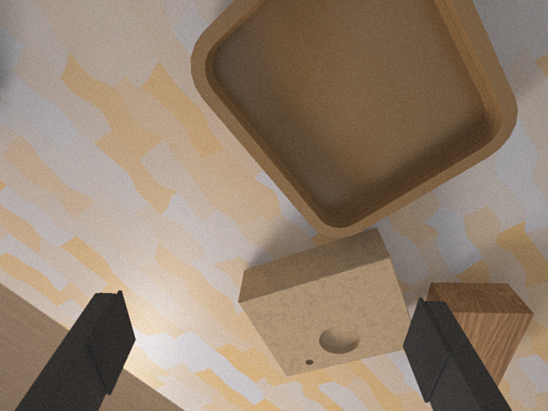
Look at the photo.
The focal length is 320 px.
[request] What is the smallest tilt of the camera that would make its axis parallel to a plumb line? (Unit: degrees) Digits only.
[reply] 28
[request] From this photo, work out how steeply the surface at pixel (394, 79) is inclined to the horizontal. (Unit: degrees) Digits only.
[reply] 0
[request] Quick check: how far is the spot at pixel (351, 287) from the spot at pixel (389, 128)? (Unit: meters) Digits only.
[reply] 0.07
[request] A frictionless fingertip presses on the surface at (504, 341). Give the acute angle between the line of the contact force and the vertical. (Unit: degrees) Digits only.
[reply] 0
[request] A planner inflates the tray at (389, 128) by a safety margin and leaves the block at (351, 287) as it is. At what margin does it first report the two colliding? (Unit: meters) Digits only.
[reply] 0.01
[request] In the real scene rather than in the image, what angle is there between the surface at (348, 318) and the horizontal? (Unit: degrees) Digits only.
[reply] 0
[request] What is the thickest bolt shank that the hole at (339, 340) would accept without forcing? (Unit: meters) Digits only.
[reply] 0.02
